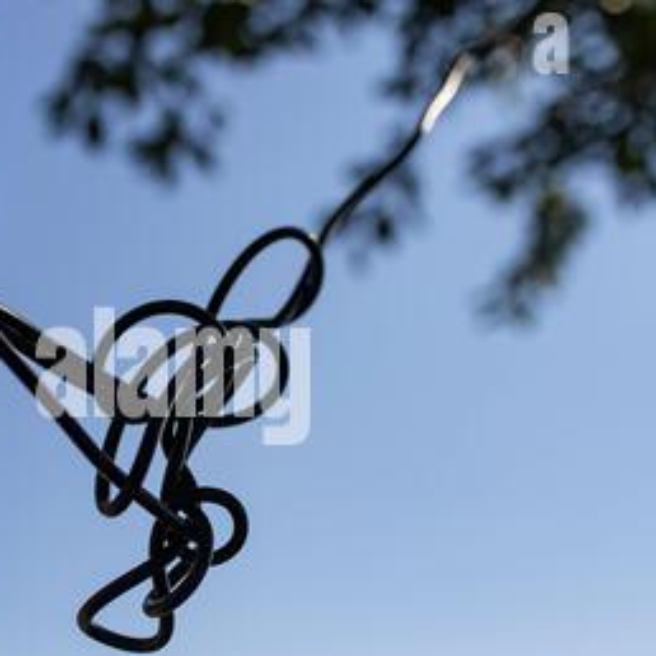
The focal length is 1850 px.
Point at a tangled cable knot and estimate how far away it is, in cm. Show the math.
Pixel: (164, 425)
Edge pixels: (113, 644), (260, 237)
Apparent span = √((260 − 113)² + (644 − 237)²) = 433 px
Real span ≈ 16.0 cm
Distance from the camera = focal length × real span ÷ apparent span = 1850 × 16.0 ÷ 433 = 68.4 cm
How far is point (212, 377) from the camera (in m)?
0.699
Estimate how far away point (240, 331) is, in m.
0.711
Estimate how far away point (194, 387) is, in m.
0.695
